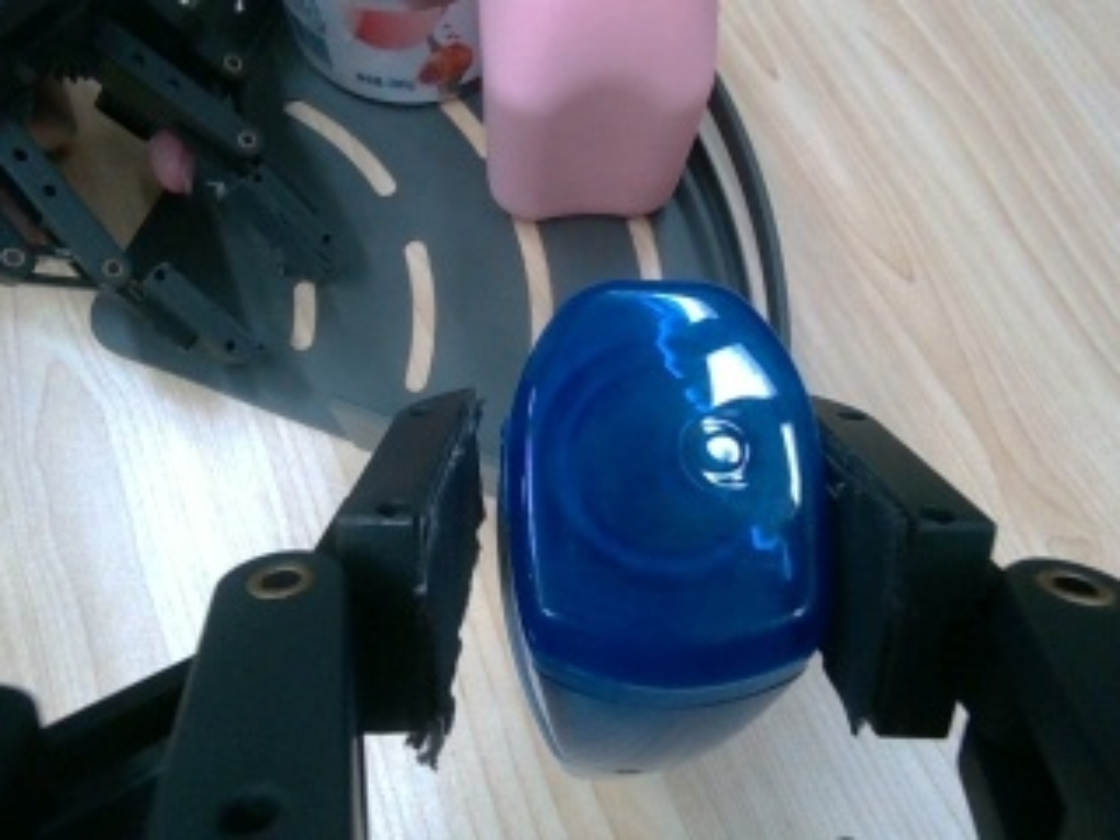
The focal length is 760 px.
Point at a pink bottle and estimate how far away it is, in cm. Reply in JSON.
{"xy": [600, 64], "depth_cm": 19.6}
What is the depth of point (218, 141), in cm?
22.8
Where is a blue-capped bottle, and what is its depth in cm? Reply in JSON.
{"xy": [663, 495], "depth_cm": 6.9}
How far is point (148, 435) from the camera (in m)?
0.241
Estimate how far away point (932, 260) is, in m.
0.277
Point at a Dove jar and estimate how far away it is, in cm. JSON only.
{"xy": [397, 47], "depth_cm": 25.5}
